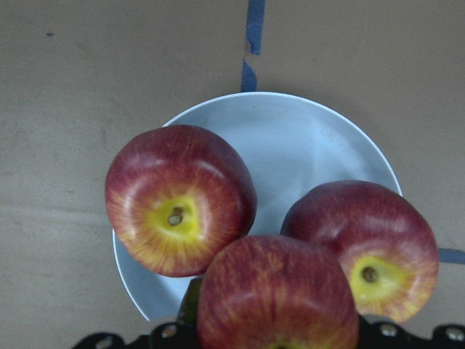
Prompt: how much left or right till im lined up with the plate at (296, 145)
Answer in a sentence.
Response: The left/right gap between the gripper fingers and the plate measures 2.7 cm to the right.

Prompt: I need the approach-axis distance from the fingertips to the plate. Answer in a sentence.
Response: Along where the gripper points, the separation between its tips and the plate is 5.8 cm.

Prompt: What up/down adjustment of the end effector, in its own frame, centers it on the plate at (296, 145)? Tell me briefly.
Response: It's 7.2 cm up.

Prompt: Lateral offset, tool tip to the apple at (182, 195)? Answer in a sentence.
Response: Taken left-right from the claw, the apple at (182, 195) is located 3.6 cm to the left.

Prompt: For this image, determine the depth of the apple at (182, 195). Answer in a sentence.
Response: The apple at (182, 195) has a depth from the camera of 15.2 cm.

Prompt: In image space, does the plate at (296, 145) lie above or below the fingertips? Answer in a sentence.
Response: In the photo, the plate at (296, 145) is above the fingertips.

